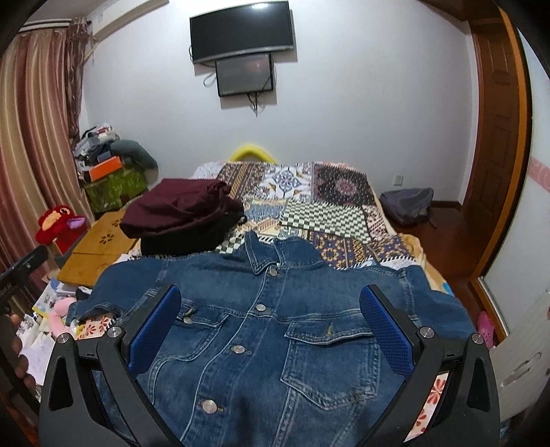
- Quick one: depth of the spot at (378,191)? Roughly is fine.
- 166 centimeters
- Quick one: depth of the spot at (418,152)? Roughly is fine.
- 141 centimeters
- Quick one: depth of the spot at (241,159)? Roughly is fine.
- 159 centimeters
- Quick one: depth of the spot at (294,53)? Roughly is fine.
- 112 centimeters
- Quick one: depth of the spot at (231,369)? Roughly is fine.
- 20 centimeters
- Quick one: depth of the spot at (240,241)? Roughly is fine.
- 54 centimeters
